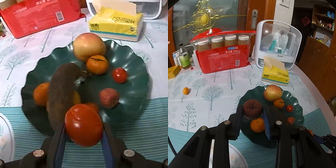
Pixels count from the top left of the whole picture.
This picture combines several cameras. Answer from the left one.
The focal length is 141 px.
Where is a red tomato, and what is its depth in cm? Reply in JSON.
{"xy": [83, 125], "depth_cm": 10.5}
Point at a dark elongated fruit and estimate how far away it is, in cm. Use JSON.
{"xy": [62, 92], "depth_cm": 17.0}
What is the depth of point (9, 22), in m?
0.437
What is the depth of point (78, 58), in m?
0.289
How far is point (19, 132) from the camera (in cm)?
23.7
